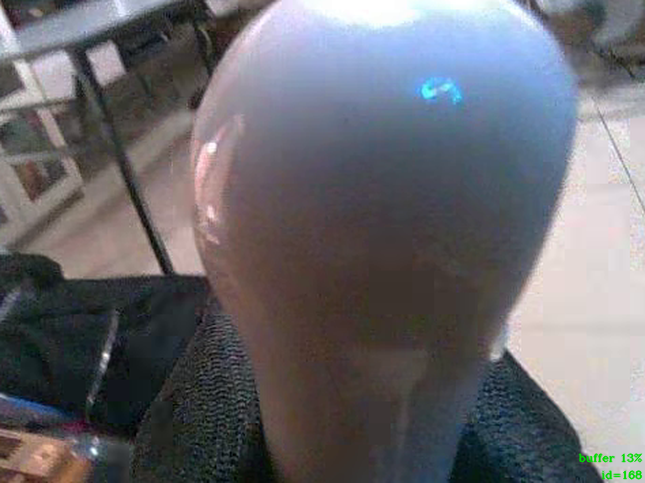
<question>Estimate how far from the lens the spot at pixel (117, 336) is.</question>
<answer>78.4 centimeters</answer>
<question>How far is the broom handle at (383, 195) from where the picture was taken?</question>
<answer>5.7 centimeters</answer>
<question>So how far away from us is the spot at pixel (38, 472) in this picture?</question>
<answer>42.4 centimeters</answer>
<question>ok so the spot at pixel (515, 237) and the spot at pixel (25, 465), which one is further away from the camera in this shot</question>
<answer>the spot at pixel (25, 465)</answer>
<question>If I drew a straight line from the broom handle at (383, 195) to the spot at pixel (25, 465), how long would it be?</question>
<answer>48.5 centimeters</answer>
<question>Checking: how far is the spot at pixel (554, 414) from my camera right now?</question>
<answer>7.4 centimeters</answer>
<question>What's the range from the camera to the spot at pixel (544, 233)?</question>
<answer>6.6 centimeters</answer>
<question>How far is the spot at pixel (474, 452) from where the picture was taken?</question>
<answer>6.3 centimeters</answer>
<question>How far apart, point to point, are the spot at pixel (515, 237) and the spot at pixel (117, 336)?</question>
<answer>80.1 centimeters</answer>
